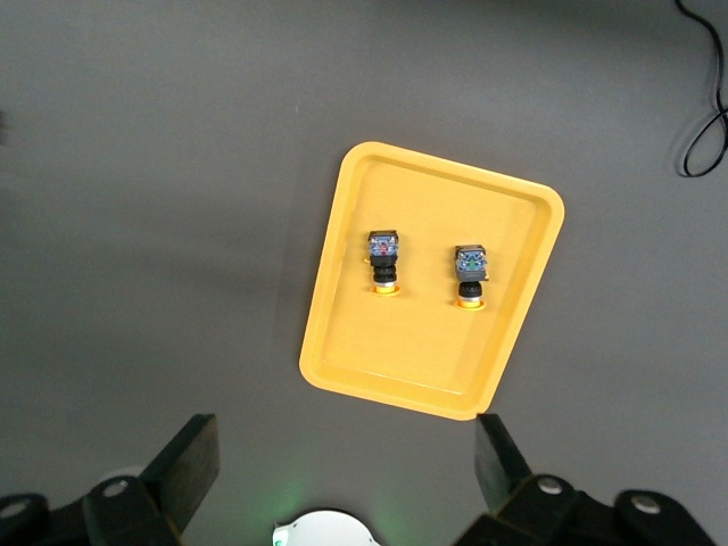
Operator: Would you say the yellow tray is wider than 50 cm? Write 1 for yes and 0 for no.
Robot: 0
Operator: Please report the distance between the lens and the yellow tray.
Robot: 60.7 cm
